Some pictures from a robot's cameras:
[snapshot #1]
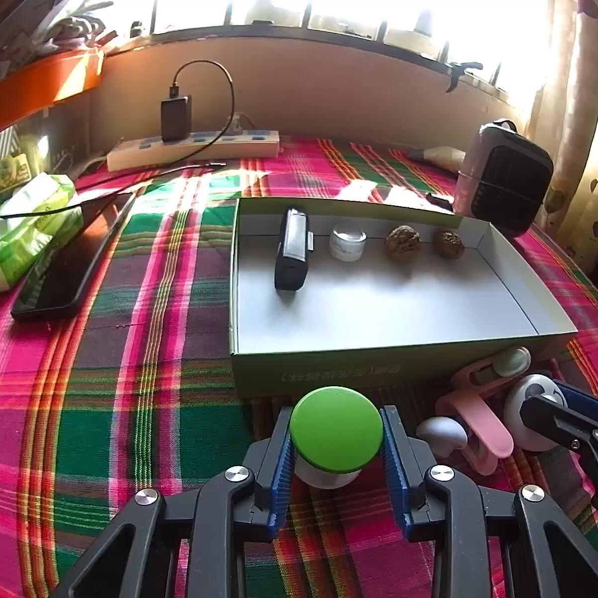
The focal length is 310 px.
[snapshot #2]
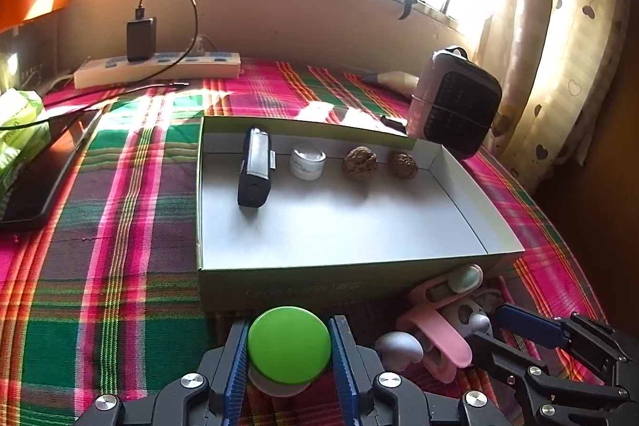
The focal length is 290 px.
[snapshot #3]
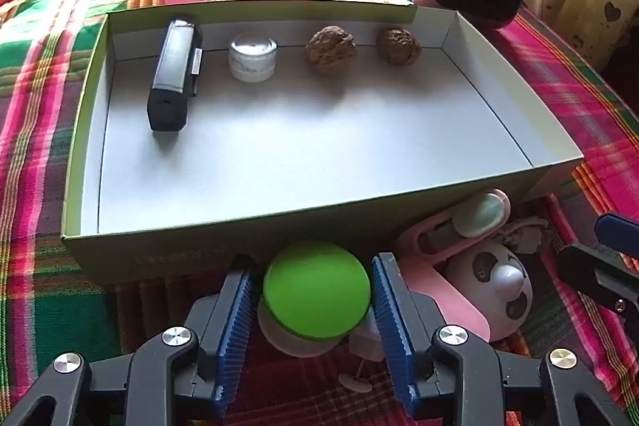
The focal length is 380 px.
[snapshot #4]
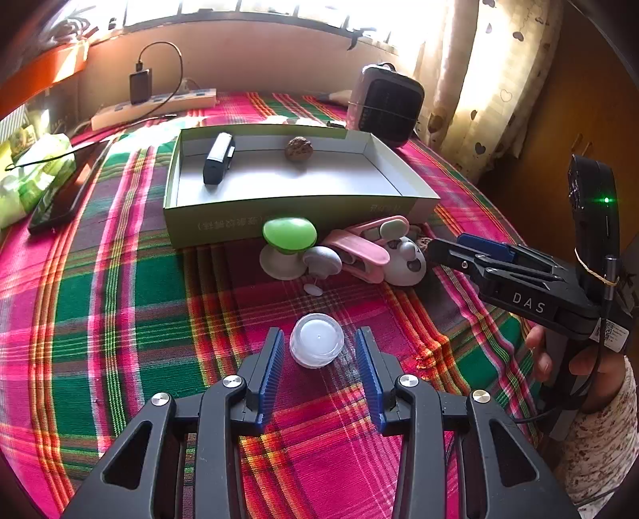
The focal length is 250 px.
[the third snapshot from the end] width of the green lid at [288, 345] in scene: 2.9 centimetres.
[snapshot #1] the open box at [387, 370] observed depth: 15.1 centimetres.
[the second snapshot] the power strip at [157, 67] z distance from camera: 31.2 centimetres.
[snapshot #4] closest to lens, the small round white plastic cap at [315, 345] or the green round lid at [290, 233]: The small round white plastic cap.
